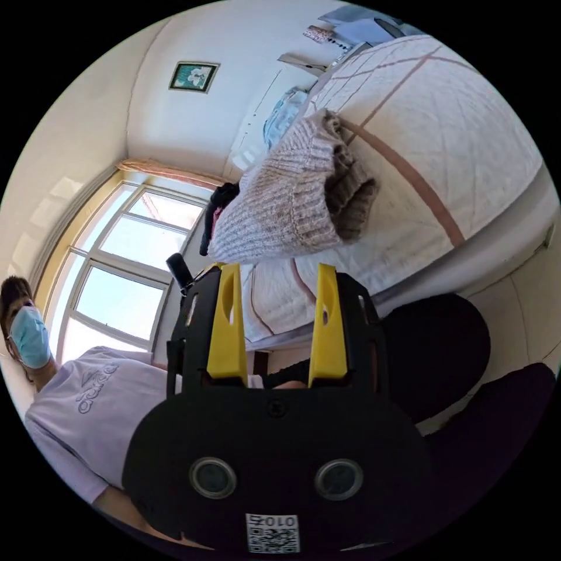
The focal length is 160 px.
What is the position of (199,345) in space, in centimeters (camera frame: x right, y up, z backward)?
(-3.7, -2.7, -6.6)

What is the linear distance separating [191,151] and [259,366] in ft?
9.955

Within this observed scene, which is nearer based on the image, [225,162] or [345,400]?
[345,400]

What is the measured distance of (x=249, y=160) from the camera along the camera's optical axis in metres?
1.906

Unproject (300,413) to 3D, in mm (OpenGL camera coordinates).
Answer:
(7, -41, -43)

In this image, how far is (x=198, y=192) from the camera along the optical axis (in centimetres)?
210.0

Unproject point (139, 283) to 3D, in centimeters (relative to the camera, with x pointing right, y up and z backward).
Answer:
(-167.9, 3.7, -152.6)

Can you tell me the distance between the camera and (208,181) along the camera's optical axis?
189.0 centimetres

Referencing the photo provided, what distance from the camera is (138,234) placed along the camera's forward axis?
165.2 cm

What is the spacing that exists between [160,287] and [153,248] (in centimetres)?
56.8

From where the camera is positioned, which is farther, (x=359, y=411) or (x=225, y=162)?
(x=225, y=162)

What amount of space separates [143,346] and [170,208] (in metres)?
1.963

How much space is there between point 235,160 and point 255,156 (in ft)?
1.036

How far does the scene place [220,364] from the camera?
6.1cm

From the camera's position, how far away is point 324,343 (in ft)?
0.227

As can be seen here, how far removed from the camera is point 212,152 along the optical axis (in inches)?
69.69

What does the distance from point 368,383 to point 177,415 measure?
7.3 centimetres

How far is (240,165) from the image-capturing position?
1.987 meters

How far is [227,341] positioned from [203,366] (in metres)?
0.016

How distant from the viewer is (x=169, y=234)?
1879mm
